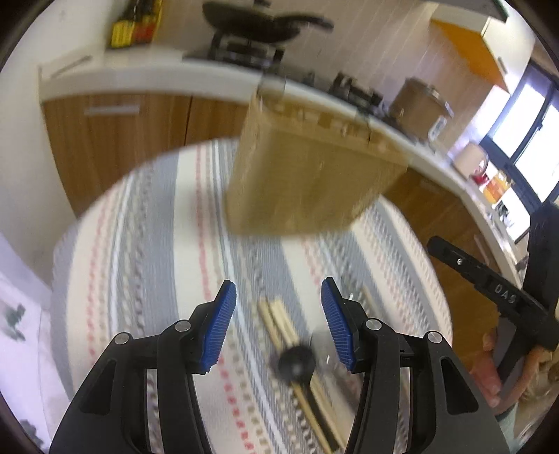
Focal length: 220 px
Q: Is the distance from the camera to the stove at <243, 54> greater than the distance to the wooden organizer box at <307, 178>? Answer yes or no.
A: Yes.
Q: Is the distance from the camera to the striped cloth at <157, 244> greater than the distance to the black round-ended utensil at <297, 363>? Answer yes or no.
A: Yes.
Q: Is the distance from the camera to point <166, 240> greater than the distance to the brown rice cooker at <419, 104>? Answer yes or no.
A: No.
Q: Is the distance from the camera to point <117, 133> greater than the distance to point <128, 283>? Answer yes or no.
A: Yes.
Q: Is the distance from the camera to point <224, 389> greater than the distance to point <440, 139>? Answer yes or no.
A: No.
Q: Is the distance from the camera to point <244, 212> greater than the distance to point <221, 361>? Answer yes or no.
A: Yes.
